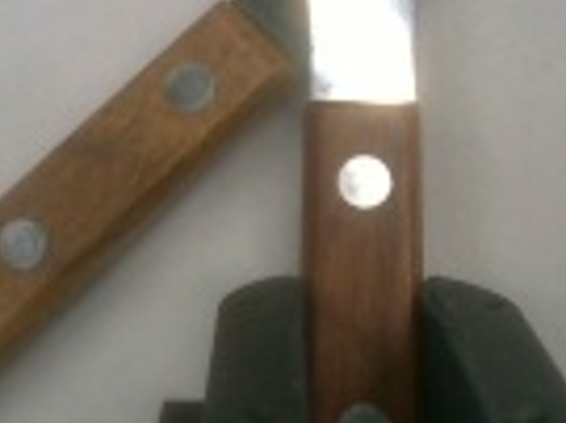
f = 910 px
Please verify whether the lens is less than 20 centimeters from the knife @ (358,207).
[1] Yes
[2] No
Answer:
[1] Yes
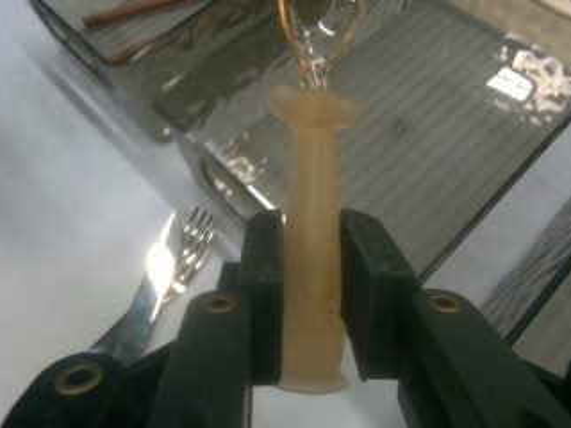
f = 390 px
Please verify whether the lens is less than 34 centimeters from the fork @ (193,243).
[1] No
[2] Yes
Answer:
[2] Yes
